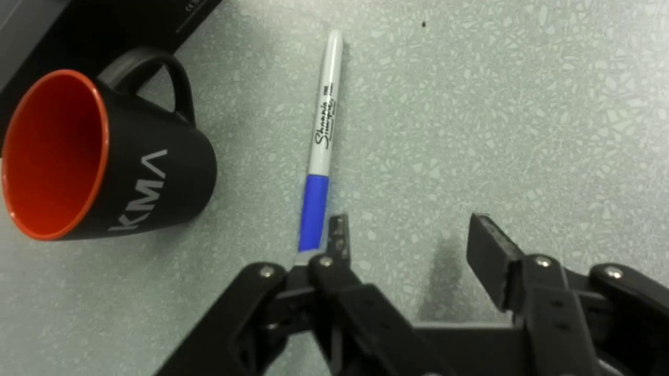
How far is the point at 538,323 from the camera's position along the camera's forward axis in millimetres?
88

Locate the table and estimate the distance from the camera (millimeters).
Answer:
(523, 130), 183 millimeters

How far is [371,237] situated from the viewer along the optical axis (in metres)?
0.21

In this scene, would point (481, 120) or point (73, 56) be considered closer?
point (481, 120)

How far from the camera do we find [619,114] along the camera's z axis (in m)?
0.17

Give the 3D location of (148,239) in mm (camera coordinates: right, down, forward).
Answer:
(-136, 37, 279)

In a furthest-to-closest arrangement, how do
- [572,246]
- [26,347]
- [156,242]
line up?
1. [26,347]
2. [156,242]
3. [572,246]

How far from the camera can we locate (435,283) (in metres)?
0.19

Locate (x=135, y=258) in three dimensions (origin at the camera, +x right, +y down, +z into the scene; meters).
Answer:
(-0.148, 0.051, 0.283)

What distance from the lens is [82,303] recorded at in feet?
0.99

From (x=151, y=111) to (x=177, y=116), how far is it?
0.086 ft

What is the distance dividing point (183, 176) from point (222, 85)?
78 mm

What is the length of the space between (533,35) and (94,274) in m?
0.34

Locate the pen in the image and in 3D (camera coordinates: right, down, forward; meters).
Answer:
[322, 141], at (-0.008, -0.028, 0.221)

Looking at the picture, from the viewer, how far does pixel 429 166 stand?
20.0 centimetres

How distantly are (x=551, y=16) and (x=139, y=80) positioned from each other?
0.901 feet

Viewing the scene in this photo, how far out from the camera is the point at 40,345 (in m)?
0.32

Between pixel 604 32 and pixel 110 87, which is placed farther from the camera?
pixel 110 87

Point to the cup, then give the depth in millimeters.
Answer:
[130, 156], 186 millimeters

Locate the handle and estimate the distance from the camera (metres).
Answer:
[148, 57], 0.202 metres

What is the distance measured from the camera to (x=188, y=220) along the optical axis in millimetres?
258
